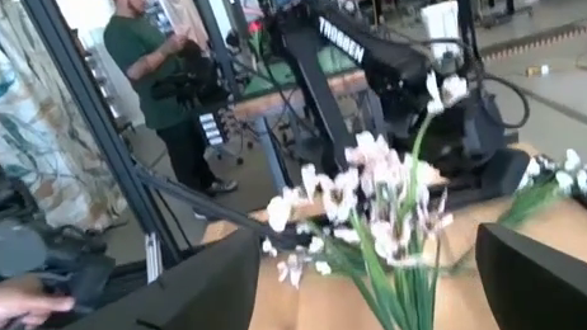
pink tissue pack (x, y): no pink tissue pack visible
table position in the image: (317, 314)
